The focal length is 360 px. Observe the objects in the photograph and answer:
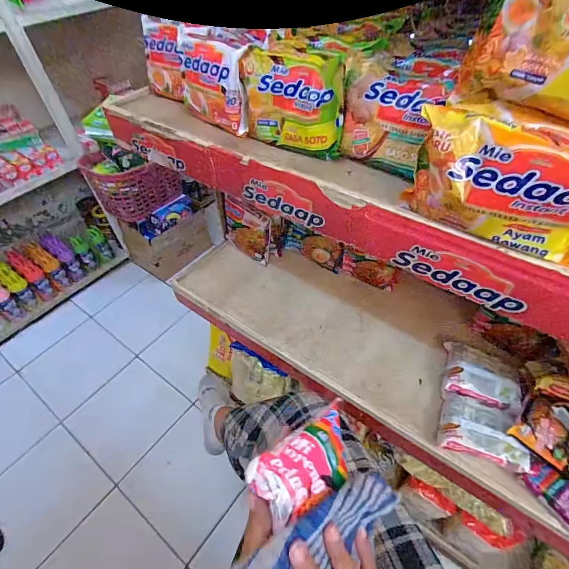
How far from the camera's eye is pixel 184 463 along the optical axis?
1080 millimetres

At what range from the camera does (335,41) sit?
433 millimetres

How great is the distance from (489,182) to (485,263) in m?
0.081

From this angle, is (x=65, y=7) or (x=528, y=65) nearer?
(x=528, y=65)

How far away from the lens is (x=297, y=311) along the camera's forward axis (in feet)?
2.542

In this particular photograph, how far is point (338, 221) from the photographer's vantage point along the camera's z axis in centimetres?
39.2

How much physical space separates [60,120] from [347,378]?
4.223ft

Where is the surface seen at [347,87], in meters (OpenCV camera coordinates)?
(0.068, -0.214, 0.387)

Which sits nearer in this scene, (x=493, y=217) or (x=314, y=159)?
(x=493, y=217)

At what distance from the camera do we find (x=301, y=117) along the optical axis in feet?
1.307

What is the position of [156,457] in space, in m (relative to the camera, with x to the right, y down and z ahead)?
(-0.384, 0.518, 1.066)

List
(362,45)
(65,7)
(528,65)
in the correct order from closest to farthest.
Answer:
(528,65) → (362,45) → (65,7)

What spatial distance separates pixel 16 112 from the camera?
1.413 m

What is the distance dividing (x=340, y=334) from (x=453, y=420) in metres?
0.256

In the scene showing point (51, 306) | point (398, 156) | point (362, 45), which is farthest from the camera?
point (51, 306)

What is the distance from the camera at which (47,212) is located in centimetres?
177.3

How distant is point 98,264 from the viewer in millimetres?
1578

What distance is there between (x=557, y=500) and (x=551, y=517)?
1.01 inches

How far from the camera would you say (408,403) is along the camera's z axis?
62.7cm

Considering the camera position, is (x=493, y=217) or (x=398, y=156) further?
(x=398, y=156)

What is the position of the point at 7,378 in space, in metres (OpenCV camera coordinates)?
(-0.994, 0.336, 1.279)

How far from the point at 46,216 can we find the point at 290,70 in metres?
1.832

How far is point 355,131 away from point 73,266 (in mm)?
1479
